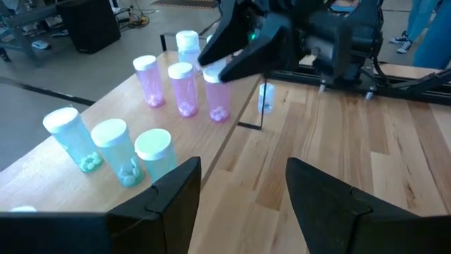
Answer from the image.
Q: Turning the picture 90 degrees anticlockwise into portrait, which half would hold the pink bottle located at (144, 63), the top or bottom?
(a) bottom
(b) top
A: (a) bottom
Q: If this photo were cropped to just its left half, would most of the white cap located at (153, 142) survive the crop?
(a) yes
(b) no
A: (a) yes
